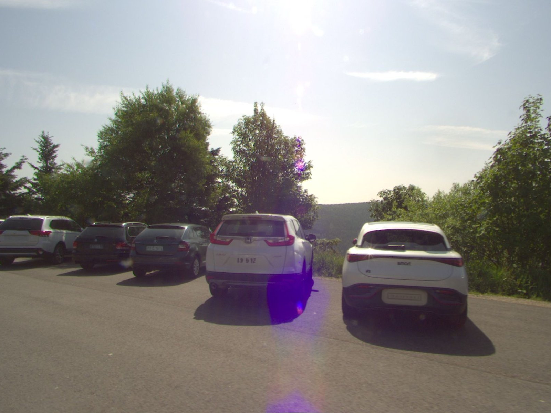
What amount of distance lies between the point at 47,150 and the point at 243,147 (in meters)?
18.2

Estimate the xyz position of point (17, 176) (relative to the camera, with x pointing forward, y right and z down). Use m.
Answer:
(26.73, -19.39, -2.15)

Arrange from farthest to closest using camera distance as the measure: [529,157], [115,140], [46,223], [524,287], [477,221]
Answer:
[115,140], [46,223], [477,221], [529,157], [524,287]

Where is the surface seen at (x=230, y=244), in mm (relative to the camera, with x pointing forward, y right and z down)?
(6038, -788, 648)

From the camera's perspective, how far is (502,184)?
30.7 ft

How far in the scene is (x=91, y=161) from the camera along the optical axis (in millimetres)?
20853

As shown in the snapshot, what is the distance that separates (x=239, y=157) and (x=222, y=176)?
5.35ft

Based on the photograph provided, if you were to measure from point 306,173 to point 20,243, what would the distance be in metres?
13.3

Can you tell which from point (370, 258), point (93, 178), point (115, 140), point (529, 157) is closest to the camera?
point (370, 258)

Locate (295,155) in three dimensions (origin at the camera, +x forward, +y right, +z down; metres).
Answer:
(19.08, 1.16, -2.76)

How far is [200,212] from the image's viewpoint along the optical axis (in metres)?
19.4

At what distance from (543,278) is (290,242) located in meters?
6.49

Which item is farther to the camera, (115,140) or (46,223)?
(115,140)

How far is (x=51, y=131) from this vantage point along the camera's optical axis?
97.2 ft

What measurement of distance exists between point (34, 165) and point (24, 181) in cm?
147

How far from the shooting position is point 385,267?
465cm

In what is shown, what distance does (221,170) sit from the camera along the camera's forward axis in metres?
19.5

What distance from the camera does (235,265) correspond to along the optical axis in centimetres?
597

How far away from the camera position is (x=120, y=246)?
1034cm

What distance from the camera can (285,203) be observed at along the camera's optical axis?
1857 centimetres

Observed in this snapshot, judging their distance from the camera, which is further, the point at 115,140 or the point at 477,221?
the point at 115,140

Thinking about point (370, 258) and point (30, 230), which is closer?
point (370, 258)

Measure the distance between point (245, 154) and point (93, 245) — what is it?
1157 centimetres
